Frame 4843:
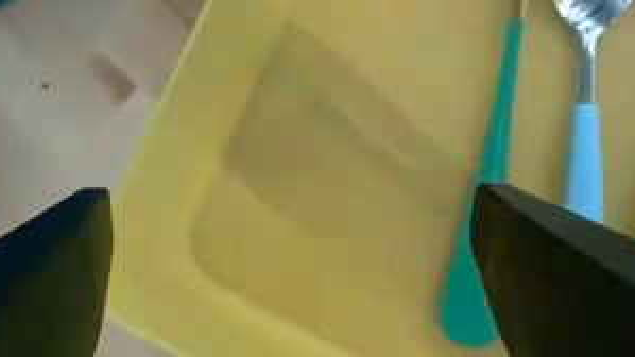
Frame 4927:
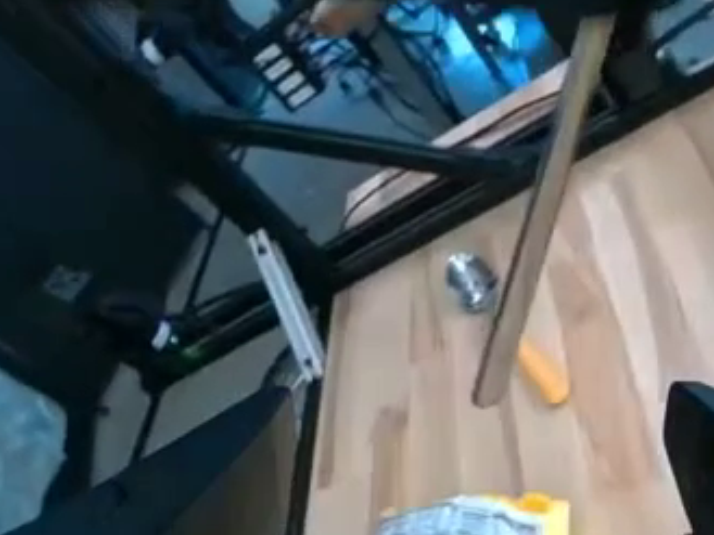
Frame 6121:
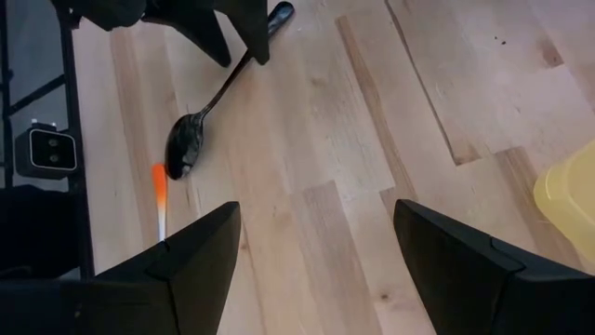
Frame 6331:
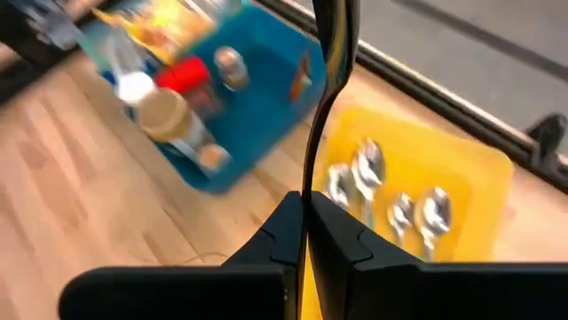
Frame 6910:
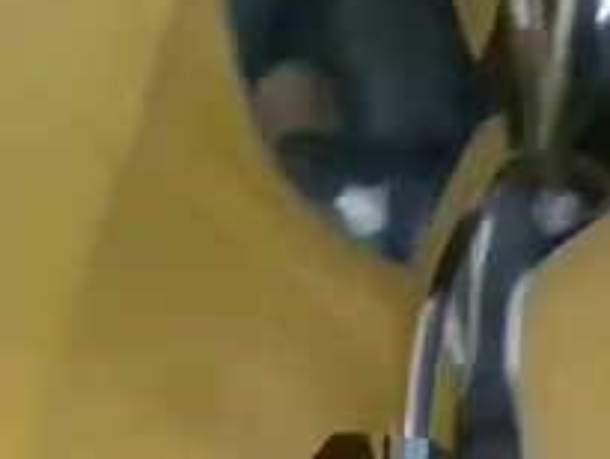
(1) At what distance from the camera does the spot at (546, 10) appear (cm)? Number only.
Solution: 9.8
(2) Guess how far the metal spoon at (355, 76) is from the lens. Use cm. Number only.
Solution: 10.5
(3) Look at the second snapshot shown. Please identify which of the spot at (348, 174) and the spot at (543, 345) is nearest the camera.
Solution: spot at (543, 345)
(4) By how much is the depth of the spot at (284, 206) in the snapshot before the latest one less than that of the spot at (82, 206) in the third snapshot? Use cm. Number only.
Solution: 24.4
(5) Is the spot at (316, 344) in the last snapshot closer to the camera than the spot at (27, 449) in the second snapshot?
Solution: yes
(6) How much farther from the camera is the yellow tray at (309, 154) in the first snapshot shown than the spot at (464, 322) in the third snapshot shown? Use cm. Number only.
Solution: 18.0
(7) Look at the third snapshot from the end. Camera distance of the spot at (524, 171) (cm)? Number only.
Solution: 20.2
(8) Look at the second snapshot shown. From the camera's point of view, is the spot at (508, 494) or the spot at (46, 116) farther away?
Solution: spot at (46, 116)
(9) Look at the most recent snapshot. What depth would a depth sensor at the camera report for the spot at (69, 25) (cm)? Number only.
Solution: 10.9
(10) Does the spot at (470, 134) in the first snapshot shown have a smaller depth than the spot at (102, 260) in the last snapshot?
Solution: no
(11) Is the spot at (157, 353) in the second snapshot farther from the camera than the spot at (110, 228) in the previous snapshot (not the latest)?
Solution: yes
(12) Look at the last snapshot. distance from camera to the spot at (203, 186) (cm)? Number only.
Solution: 11.1
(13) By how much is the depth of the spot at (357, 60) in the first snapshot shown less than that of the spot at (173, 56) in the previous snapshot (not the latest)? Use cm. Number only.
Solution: 15.5
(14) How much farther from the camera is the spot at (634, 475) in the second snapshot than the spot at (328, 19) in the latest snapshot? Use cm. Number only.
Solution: 28.5
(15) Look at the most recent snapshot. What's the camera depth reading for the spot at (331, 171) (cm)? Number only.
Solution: 10.7
